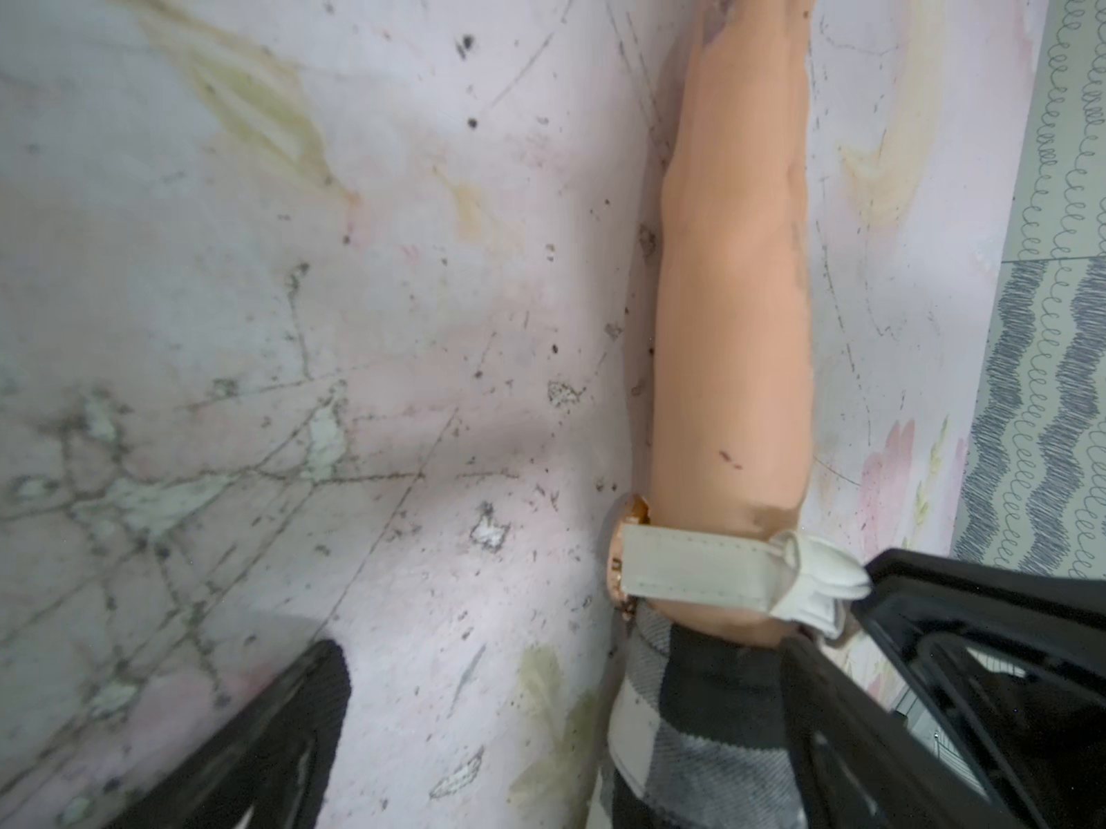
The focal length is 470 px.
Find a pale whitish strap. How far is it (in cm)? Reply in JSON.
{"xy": [788, 577], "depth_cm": 10.9}
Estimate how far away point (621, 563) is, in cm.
12.6
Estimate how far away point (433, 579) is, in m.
0.107
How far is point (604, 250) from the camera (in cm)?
12.5
